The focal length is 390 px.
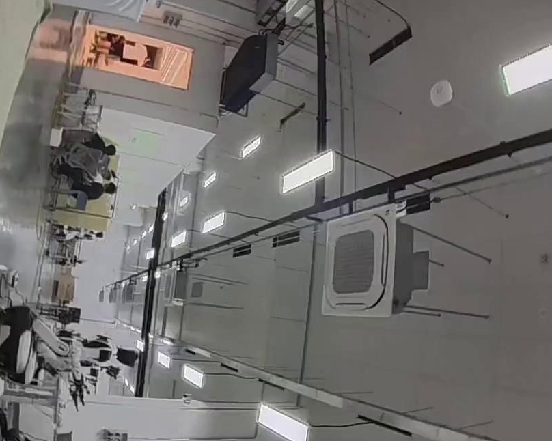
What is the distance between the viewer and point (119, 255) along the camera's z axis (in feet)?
28.45

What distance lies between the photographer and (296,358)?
7450mm

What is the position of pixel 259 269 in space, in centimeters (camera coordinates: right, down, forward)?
(-37.5, 111.5, 890.2)

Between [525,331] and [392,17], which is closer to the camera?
[525,331]

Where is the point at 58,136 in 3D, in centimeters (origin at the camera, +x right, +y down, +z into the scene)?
(-339.6, -147.3, 551.7)

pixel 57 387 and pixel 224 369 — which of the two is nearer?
pixel 57 387

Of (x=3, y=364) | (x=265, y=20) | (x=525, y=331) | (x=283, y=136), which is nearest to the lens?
(x=3, y=364)

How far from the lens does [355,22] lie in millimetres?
7750

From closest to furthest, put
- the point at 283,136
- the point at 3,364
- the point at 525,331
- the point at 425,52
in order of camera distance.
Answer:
the point at 3,364 → the point at 525,331 → the point at 425,52 → the point at 283,136

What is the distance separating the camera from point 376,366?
231.76 inches

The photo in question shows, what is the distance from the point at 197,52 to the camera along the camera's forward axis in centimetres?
789.2

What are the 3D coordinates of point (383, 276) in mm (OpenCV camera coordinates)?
(1006, 483, 3529)

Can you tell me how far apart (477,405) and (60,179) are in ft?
25.18

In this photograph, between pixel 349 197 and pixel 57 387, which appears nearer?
pixel 57 387

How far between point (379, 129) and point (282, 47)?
3012 mm

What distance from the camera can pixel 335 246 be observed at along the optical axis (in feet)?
13.83

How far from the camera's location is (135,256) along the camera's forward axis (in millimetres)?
8945

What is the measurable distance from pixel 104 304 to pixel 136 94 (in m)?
4.79

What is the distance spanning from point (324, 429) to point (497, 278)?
398.4 cm

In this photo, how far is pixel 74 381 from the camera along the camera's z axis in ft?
11.23

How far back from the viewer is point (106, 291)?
8.31 metres

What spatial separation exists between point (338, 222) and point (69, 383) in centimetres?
340.4

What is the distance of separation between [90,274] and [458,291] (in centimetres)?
748.2
